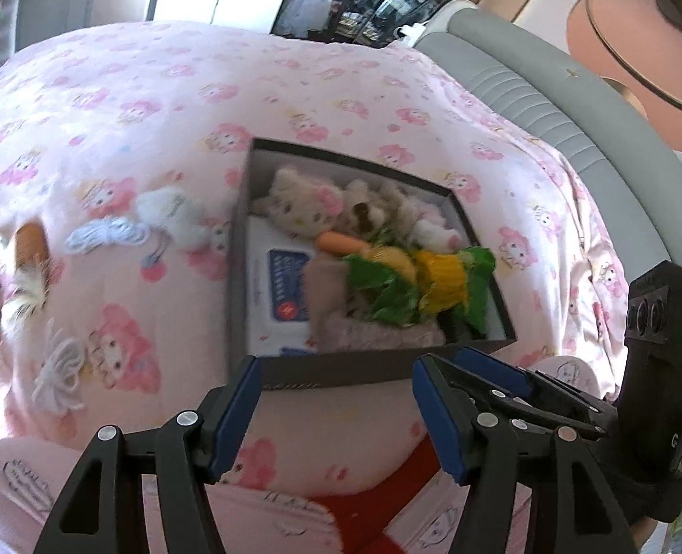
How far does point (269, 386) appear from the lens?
9.74 inches

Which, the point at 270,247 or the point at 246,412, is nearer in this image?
the point at 246,412

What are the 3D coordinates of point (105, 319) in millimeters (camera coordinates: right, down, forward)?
(-228, 39, 213)

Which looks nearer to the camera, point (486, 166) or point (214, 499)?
point (214, 499)

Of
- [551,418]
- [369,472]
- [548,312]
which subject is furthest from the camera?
[548,312]

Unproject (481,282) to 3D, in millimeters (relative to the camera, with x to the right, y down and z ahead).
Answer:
(173, 5, 331)

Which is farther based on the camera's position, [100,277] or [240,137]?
[240,137]

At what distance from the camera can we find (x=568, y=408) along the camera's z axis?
0.120 m

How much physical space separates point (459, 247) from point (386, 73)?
2.291 feet

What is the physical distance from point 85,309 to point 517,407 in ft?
1.130

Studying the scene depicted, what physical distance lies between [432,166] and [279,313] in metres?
0.433

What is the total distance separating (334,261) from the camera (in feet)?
0.933

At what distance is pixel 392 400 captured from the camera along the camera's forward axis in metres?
0.309

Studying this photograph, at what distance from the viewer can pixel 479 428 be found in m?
0.067

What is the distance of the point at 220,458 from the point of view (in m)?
0.063

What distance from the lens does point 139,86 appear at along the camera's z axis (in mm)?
391

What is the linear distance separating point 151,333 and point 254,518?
0.189 meters

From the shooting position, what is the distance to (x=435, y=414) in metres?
0.086

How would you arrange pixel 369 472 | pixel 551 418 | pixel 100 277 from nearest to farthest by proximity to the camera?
pixel 551 418 < pixel 100 277 < pixel 369 472

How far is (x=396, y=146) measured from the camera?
0.559m

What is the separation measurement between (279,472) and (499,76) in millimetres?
1179

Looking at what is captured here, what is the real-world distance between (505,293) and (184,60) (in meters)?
0.844

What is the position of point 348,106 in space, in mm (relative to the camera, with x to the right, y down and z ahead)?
(19, -405, 611)
